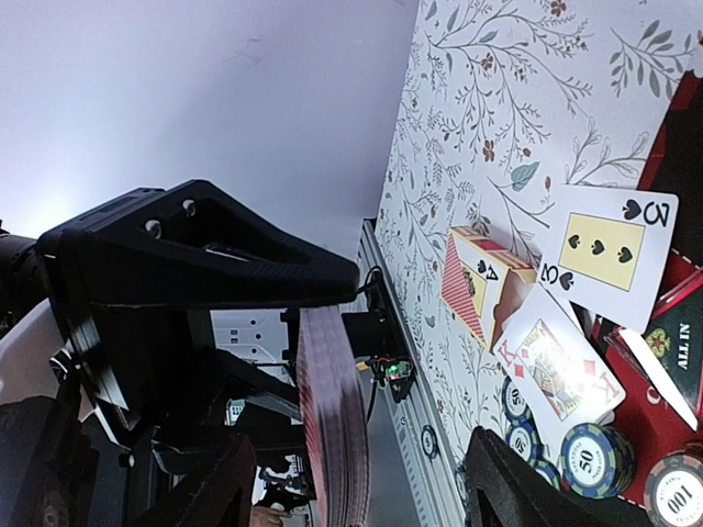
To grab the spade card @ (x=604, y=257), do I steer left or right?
right
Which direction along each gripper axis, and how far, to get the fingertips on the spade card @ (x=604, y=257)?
right 4.9 in, up 0.9 in, forward 3.2 in
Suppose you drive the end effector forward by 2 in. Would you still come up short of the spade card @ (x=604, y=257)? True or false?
true
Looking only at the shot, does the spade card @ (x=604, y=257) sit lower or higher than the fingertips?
higher
